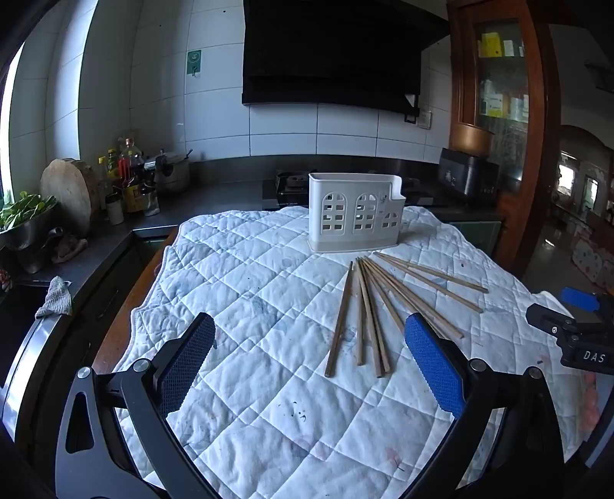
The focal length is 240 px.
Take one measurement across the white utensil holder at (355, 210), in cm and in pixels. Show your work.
Physical size: about 15.6 cm
Opposite edges: (356, 250), (357, 173)
Size in pixels = sqrt((357 - 356)^2 + (250 - 173)^2) = 77 px
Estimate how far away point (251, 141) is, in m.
1.037
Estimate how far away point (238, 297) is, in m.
0.337
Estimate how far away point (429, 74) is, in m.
0.964
